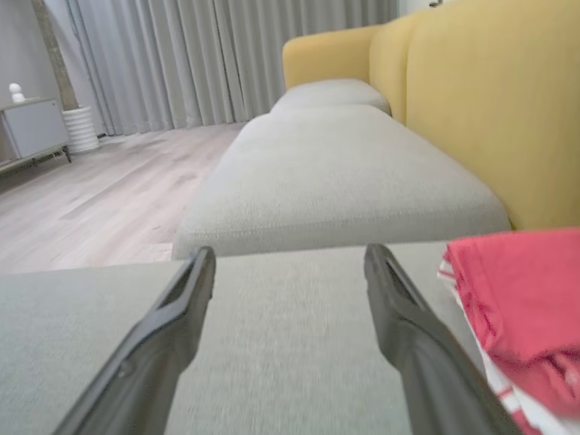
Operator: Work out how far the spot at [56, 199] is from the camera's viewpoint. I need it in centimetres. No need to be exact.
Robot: The depth is 201 centimetres.
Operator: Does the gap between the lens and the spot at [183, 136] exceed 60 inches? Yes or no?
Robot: Yes.
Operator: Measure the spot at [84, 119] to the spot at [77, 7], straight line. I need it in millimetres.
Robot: It's about 1225 millimetres.
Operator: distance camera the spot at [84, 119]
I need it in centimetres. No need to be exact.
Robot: Around 307 centimetres.
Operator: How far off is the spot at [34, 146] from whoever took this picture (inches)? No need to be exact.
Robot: About 99 inches from the camera.
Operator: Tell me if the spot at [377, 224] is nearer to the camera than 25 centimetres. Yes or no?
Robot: No.
